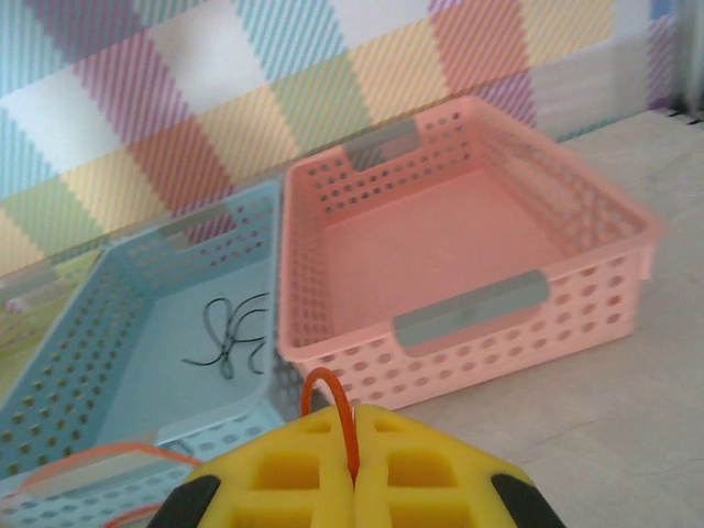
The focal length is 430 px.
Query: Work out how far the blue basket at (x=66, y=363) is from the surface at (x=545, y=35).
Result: 0.549 m
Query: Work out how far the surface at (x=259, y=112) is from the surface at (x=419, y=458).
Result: 0.451 m
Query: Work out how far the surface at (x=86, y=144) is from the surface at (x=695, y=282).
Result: 0.562 m
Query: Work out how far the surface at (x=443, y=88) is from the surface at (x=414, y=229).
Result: 0.162 m
